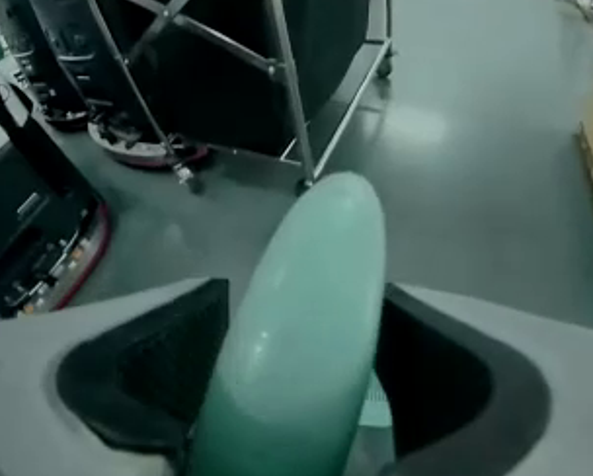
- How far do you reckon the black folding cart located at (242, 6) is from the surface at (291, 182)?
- 24.5 in
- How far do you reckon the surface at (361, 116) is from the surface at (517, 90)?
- 29.6 in
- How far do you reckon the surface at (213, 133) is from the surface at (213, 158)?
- 13.4 in
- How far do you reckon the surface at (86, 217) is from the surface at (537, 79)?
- 76.8 in
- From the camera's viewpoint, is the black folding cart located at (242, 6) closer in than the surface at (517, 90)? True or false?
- true
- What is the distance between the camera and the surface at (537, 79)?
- 40.2 in
